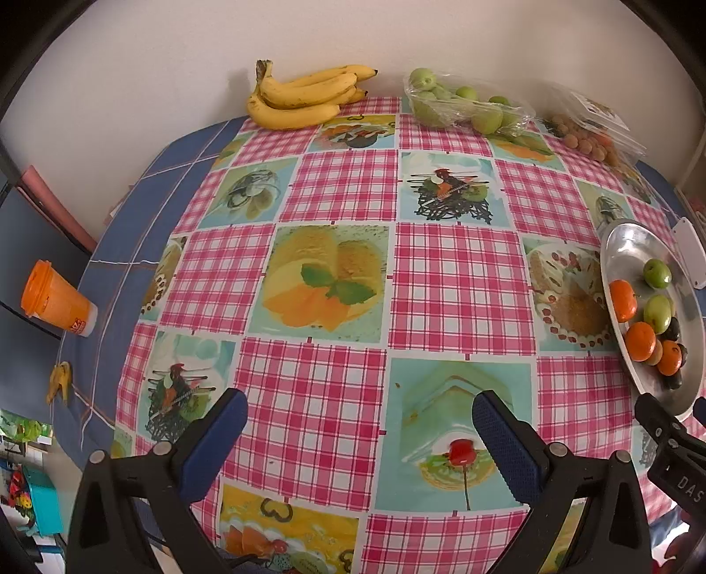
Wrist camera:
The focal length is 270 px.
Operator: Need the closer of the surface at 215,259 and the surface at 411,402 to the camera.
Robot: the surface at 411,402
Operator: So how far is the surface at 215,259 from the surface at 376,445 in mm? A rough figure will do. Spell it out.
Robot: two hundred thirty-seven millimetres
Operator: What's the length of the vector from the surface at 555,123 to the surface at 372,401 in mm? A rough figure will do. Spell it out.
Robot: five hundred thirty-two millimetres
